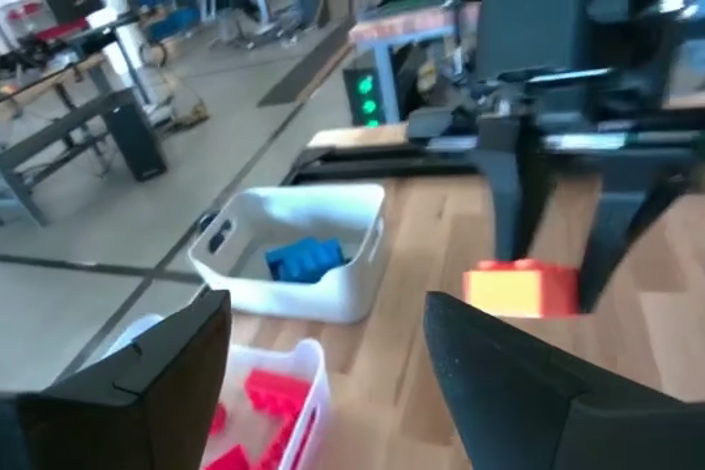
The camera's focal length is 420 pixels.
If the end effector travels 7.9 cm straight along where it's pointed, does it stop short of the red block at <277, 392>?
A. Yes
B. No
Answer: A.
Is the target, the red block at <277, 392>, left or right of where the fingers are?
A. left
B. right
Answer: A.
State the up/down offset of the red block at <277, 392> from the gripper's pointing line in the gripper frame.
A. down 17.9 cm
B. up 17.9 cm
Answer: A.
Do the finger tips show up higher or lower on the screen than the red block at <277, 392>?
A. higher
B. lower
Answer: A.
